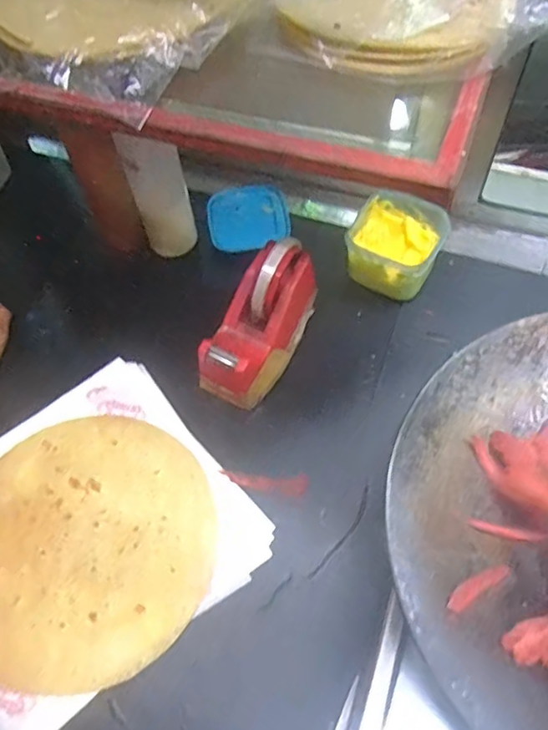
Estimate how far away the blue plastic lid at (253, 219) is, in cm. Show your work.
Edges: (206, 219), (290, 219)
Physical span: about 10.8 cm
Apparent span = 290 - 206 = 84 px
Focal length: about 570 px
Depth = focal length * physical span / apparent span = 570 * 10.8 / 84 = 73.3 cm
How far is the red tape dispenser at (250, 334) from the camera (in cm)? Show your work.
Edges: (298, 240), (205, 390)
Physical span: about 18.1 cm
Apparent span = sqrt((298 - 205)^2 + (390 - 240)^2) = 176 px
Depth = focal length * physical span / apparent span = 570 * 18.1 / 176 = 58.6 cm
